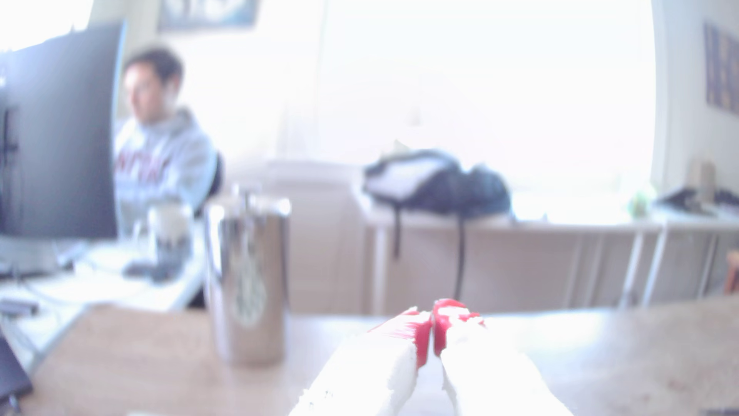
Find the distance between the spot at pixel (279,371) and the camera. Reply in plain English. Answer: From where the picture was taken, the spot at pixel (279,371) is about 53.9 centimetres away.
